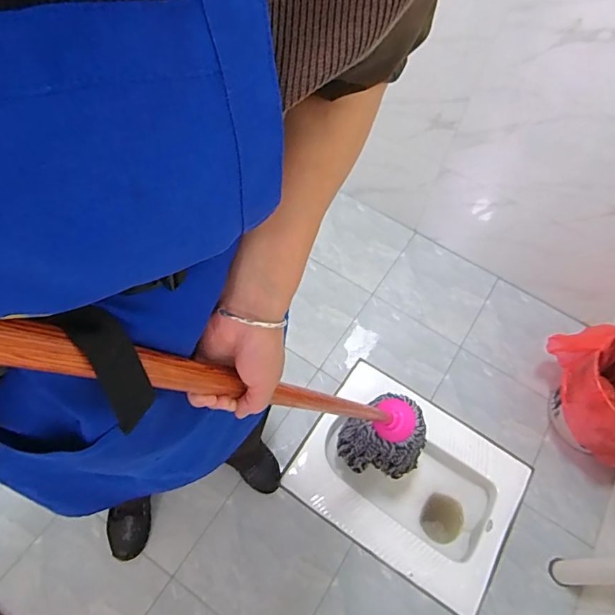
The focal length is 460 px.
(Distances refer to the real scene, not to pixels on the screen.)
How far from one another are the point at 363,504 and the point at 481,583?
28.9 cm

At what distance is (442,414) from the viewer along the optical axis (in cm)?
118.7

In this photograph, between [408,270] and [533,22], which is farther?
[408,270]

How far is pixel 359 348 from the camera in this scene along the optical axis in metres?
1.269

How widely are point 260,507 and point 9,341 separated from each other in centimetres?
94.0

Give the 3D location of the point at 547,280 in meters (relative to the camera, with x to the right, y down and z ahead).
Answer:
(0.684, -0.076, 1.322)

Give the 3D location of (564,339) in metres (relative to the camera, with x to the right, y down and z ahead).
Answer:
(0.627, 0.077, 1.130)

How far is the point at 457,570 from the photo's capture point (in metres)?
0.993

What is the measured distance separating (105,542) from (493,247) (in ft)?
4.086

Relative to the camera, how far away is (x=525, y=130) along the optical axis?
44.36 inches

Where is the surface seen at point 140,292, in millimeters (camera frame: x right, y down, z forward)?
(-97, -9, 268)

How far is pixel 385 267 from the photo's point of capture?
1.393 meters

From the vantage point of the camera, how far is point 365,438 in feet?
3.143

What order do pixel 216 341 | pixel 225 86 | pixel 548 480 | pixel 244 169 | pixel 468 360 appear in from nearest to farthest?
pixel 225 86 < pixel 244 169 < pixel 216 341 < pixel 548 480 < pixel 468 360

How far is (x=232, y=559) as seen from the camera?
97.8 centimetres

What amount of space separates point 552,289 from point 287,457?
0.888 metres

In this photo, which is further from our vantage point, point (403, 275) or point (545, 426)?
point (403, 275)

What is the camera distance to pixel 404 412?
2.957ft

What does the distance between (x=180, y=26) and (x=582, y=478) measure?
1.277 meters

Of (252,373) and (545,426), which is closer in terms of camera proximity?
(252,373)

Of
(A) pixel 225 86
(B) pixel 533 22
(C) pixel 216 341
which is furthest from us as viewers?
(B) pixel 533 22

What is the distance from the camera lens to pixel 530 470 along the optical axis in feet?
3.645

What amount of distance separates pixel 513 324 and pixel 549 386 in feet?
0.645
